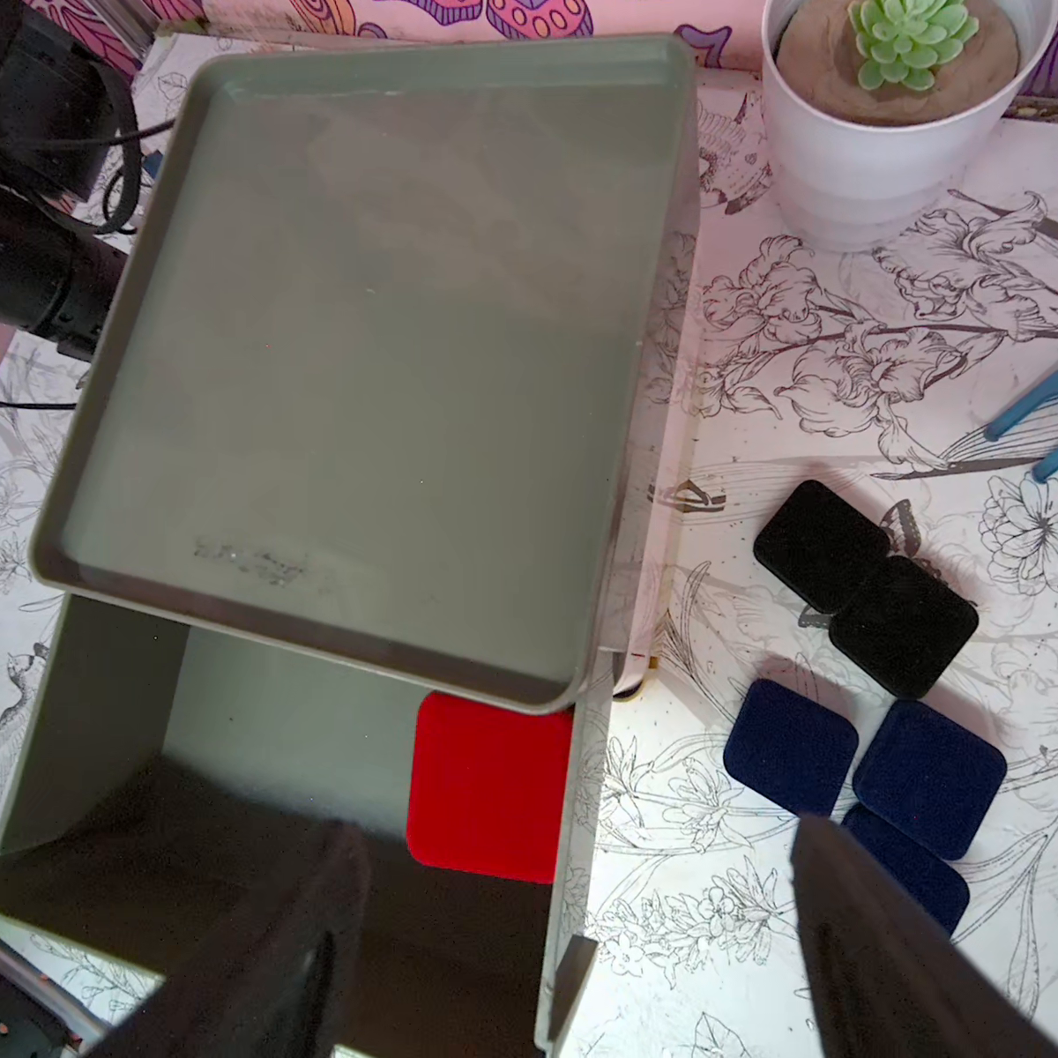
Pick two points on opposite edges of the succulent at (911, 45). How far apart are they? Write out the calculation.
Actual size: about 4.7 cm
Edge pixels: (857, 45), (963, 45)
Size in pixels = 963 - 857 = 106 px
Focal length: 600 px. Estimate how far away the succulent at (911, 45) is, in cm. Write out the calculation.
Depth = focal length * actual size / size in pixels = 600 * 4.7 / 106 = 26.6 cm
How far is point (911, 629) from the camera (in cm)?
31.1
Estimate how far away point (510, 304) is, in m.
0.190
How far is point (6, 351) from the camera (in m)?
0.603
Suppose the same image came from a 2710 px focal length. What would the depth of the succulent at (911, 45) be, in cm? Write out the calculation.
Depth = focal length * actual size / size in pixels = 2710 * 4.7 / 106 = 120.2 cm
